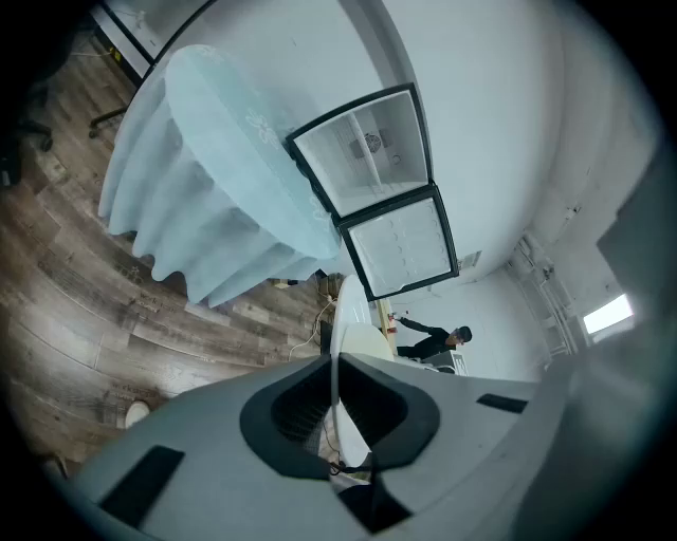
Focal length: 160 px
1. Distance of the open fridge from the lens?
It's about 0.637 m away.
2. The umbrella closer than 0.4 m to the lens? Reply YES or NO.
I can't spot any umbrella.
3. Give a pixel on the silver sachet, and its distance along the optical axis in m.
There isn't a silver sachet in this view.
